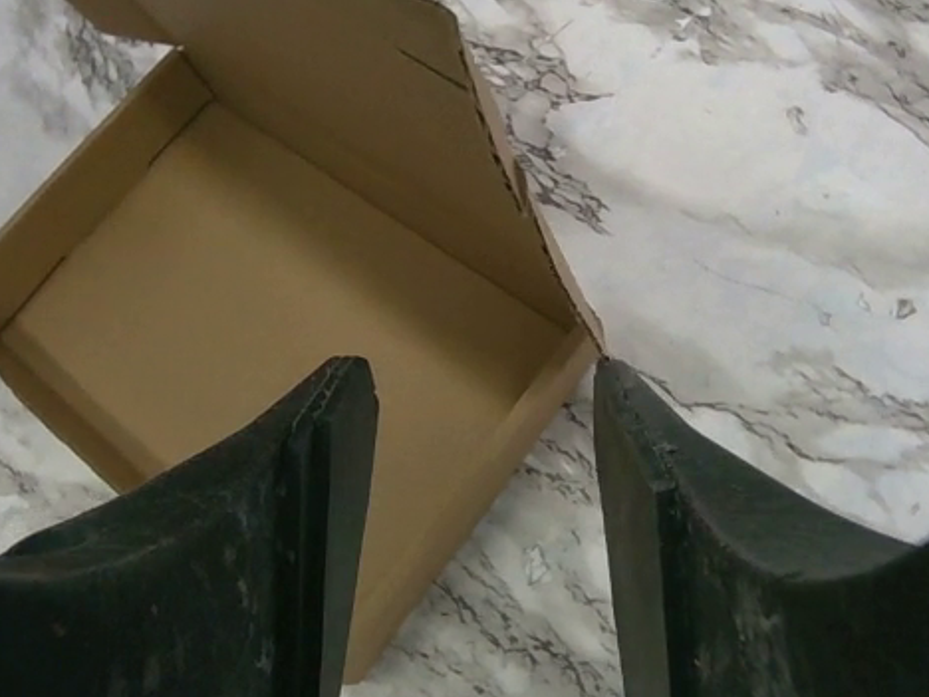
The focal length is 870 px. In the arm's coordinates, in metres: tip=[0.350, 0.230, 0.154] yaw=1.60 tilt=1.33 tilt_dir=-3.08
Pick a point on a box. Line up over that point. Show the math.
Box: at (280, 223)
Where the gripper would land: (559, 518)
Error right in the image ~ -0.102 m
Error up in the image ~ 0.112 m
Image right, in the arm's axes = (cos(yaw), sin(yaw)) = (cos(1.60), sin(1.60)) = (-0.029, 1.000)
Image up, in the arm's axes = (-sin(yaw), cos(yaw)) = (-1.000, -0.029)
Move = error right * image right + error up * image up = -0.102 * (-0.029, 1.000) + 0.112 * (-1.000, -0.029) = (-0.109, -0.105) m
New position = tip + move = (0.350, 0.230) + (-0.109, -0.105) = (0.241, 0.125) m
Distance to move = sqrt((-0.109)**2 + (-0.105)**2) = 0.151 m
Already lined up (within 0.02 m)? 0.151 >= 0.02, so no
